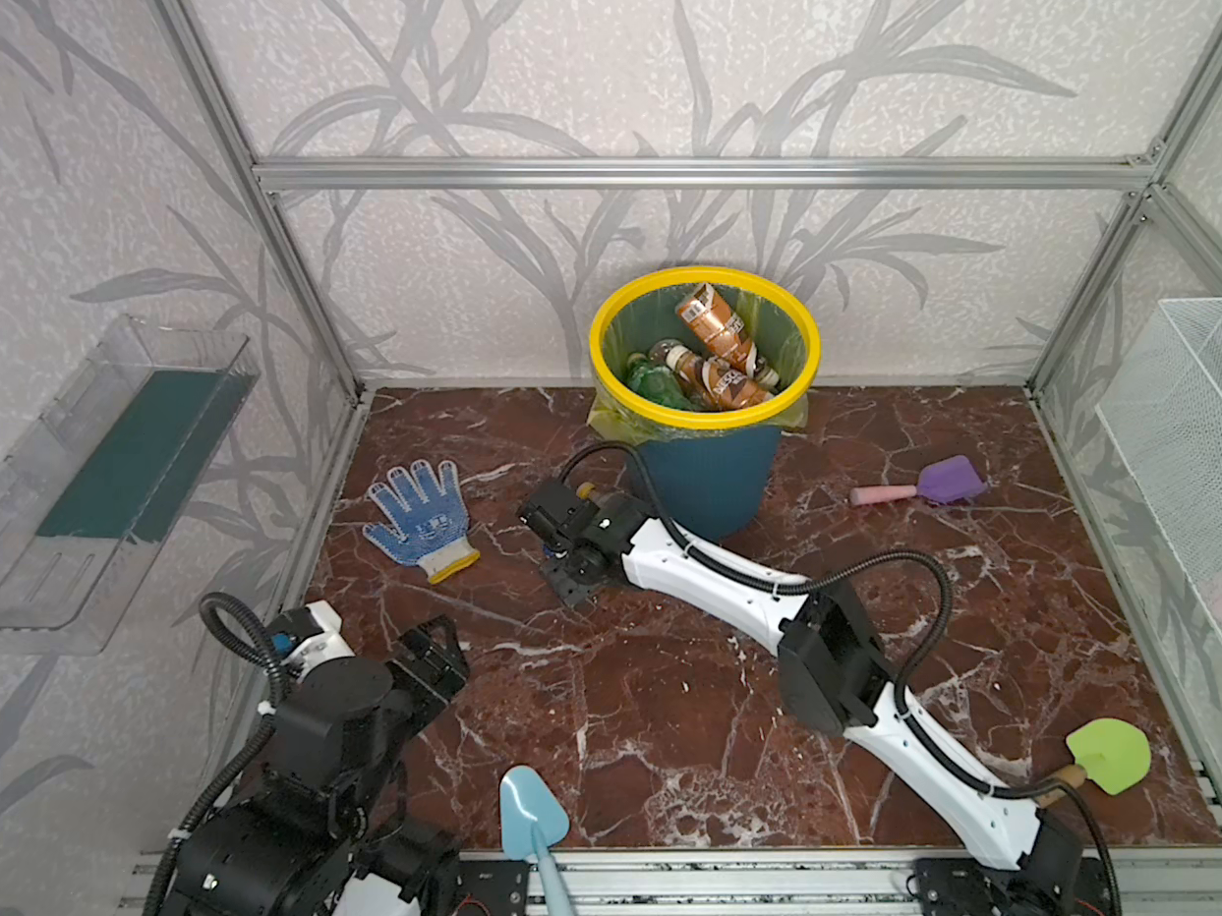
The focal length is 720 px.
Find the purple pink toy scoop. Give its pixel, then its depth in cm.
(947, 481), 110.2 cm
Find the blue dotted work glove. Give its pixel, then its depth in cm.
(432, 532), 104.5 cm
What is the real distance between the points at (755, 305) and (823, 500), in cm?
32.5
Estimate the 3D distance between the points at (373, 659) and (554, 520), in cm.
29.3
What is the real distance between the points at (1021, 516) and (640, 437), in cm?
61.6
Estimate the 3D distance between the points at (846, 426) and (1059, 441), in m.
0.37
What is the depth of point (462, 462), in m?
1.14
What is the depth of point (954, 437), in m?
1.18
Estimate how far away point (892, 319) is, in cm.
120.0
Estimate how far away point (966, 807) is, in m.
0.64
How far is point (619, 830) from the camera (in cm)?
79.7
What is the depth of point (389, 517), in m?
1.06
